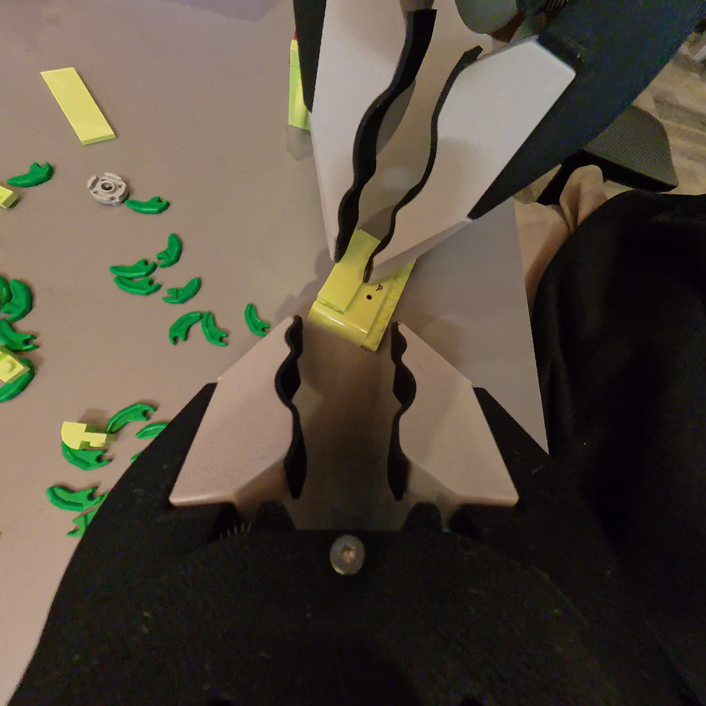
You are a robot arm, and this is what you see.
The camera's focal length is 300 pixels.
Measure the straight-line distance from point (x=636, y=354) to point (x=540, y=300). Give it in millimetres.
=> 66 millimetres
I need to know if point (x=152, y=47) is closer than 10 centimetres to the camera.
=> no
